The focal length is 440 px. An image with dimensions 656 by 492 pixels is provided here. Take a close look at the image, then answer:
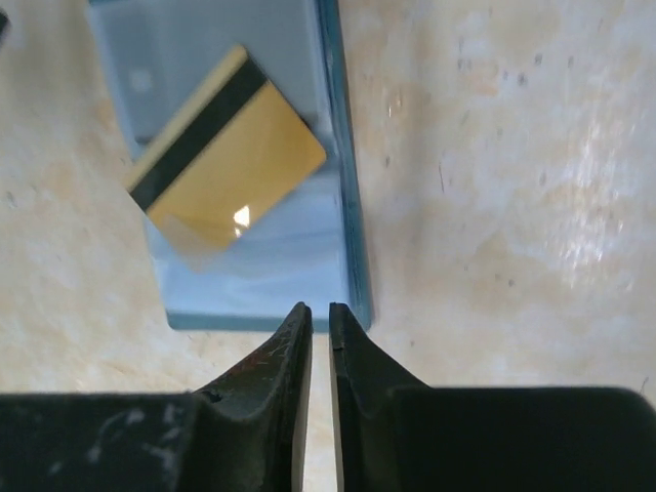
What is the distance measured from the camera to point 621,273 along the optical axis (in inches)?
6.37

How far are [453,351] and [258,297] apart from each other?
0.090 meters

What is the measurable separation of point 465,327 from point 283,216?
90mm

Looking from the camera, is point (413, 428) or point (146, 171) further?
point (146, 171)

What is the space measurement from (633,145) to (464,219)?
0.061 m

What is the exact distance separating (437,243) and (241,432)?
0.482ft

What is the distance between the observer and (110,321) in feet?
0.819

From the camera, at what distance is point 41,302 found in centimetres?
26.1

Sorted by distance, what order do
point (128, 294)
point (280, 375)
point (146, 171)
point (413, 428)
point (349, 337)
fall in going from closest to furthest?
point (413, 428)
point (280, 375)
point (349, 337)
point (146, 171)
point (128, 294)

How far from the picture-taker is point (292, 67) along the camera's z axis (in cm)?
16.4

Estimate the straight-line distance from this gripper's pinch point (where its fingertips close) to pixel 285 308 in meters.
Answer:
0.054

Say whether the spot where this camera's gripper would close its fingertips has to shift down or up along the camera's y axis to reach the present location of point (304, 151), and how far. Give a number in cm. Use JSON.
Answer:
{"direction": "up", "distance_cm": 5.8}

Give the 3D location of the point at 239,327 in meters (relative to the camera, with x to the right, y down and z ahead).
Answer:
(-0.042, 0.039, 0.212)

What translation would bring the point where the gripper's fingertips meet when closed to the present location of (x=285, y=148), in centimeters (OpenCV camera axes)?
(-1.4, -5.9, 2.4)

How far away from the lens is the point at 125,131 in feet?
0.647

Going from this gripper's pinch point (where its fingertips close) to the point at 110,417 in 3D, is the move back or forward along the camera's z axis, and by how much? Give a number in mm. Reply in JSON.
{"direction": "back", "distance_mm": 117}

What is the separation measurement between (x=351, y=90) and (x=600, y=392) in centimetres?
15.3

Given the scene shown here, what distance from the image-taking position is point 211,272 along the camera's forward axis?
0.669 ft

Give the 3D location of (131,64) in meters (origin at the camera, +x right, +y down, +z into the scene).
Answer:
(-0.081, -0.075, 0.184)

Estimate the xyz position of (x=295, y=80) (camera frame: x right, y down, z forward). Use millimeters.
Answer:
(-12, -62, 166)

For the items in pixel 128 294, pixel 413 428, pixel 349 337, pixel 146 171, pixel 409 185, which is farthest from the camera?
pixel 128 294

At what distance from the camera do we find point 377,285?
0.193 metres

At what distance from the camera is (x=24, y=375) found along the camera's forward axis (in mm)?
291

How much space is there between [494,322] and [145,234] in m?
0.164

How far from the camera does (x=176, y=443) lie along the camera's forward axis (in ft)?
0.102

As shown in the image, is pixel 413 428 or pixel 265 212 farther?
pixel 265 212

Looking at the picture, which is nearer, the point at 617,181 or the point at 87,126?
the point at 617,181
